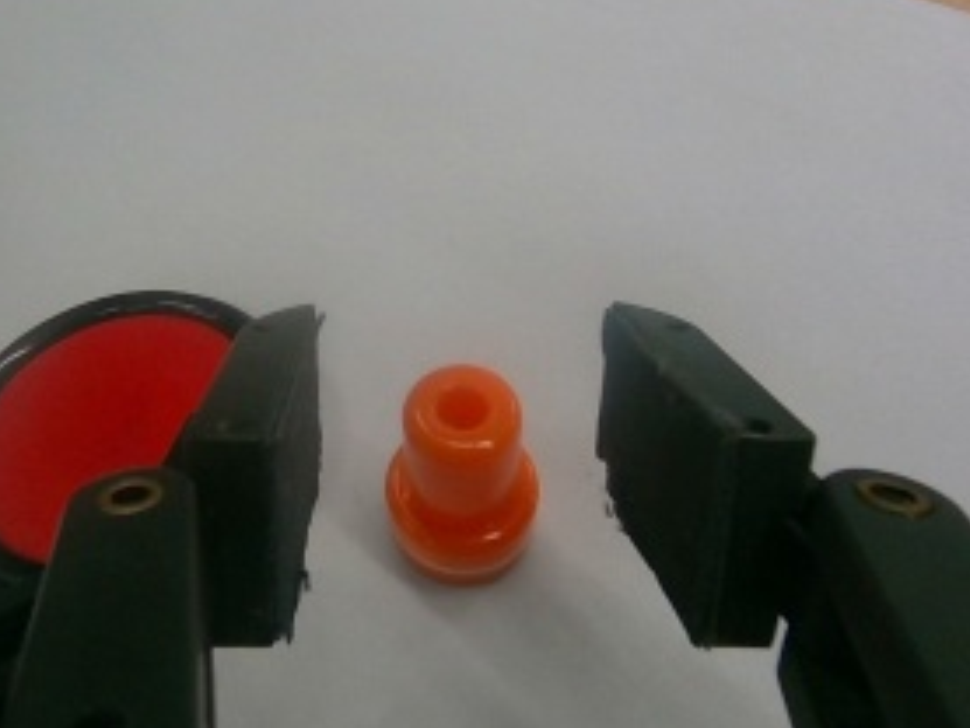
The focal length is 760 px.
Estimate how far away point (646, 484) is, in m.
0.088
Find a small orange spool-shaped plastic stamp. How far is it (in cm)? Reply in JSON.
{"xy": [460, 477], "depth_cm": 11.3}
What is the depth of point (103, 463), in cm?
13.9
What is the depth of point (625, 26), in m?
0.245
